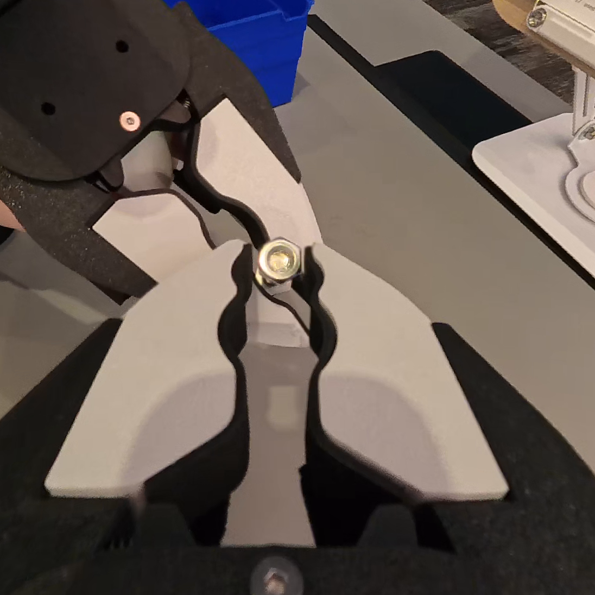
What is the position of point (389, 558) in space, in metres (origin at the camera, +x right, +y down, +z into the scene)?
(0.010, 0.030, 0.053)

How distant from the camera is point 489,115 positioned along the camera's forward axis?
18.62 inches

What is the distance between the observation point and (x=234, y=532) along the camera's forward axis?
25.1 cm

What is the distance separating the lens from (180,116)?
0.143 meters

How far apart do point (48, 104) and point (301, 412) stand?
225 millimetres

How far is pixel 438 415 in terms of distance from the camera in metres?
0.076

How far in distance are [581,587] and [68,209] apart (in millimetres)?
144

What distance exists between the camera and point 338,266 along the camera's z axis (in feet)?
0.374

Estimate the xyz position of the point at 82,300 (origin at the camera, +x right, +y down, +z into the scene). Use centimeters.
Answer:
(-16.3, 0.2, 32.0)

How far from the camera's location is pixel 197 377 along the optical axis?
80 mm

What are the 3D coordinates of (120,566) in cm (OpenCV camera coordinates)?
(-2.1, 3.1, 5.0)

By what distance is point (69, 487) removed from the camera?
0.062 metres

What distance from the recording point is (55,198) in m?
0.130

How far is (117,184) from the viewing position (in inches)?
5.36
